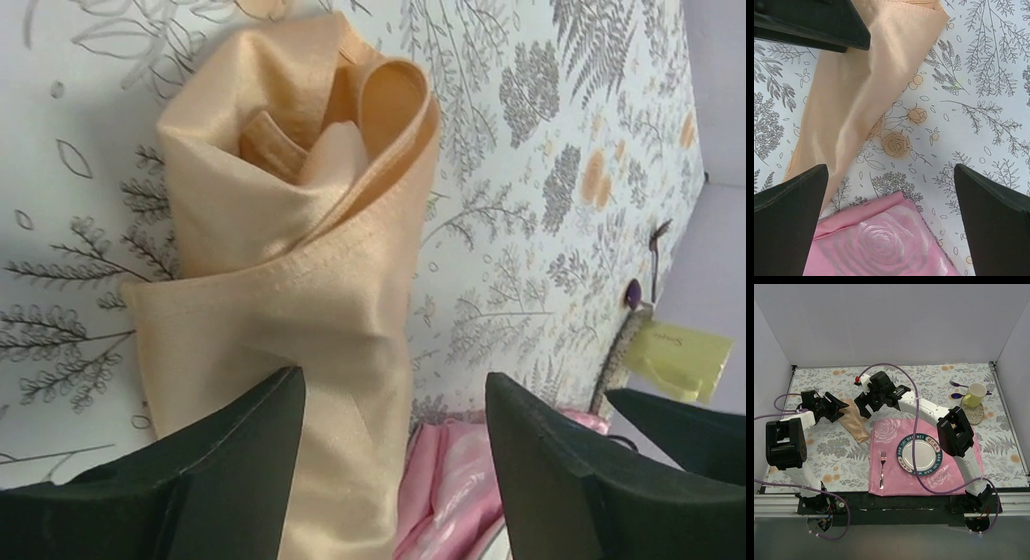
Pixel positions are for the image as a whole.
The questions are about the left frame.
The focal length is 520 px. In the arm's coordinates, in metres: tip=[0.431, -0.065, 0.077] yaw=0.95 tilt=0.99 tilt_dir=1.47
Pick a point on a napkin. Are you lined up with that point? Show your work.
Napkin: at (290, 237)
Going straight down, the gripper lands at: (358, 367)
Offset right in the image ≈ -0.016 m
Offset up in the image ≈ 0.044 m
Image right, in the arm's axes = (cos(yaw), sin(yaw)) = (cos(0.95), sin(0.95)) = (0.582, 0.813)
Image up, in the arm's axes = (-sin(yaw), cos(yaw)) = (-0.813, 0.582)
Move = offset right × image right + offset up × image up = -0.016 × (0.582, 0.813) + 0.044 × (-0.813, 0.582) = (-0.045, 0.013) m
Target = tip + move = (0.431, -0.065) + (-0.045, 0.013) = (0.386, -0.052) m
Length of the move = √((-0.045)² + 0.013²) = 0.047 m
Lined up (within 0.02 m)? 0.047 ≥ 0.02, so no
